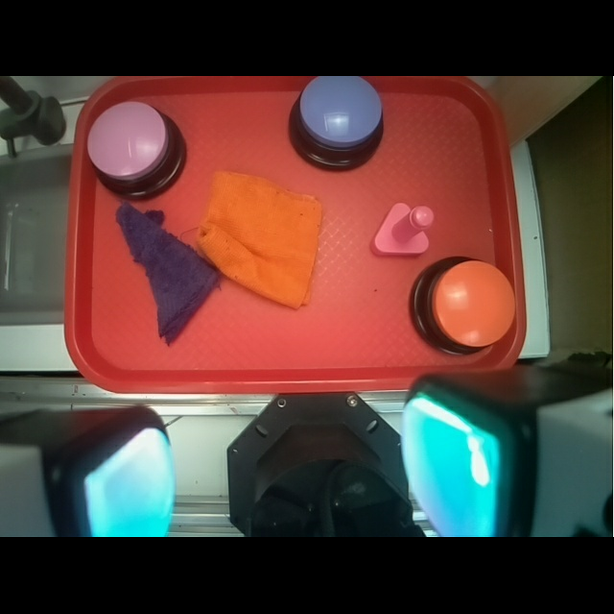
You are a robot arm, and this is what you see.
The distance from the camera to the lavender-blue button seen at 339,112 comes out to 10.3 in.
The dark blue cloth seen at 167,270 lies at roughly 11.1 in from the camera.
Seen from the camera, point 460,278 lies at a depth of 10.1 in.
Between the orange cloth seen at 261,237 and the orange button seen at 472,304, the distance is 7.2 in.
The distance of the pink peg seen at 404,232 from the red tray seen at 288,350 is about 5.6 in.
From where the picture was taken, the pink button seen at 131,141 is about 10.3 in away.
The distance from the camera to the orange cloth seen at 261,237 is 10.7 in.
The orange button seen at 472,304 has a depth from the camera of 10.0 in.
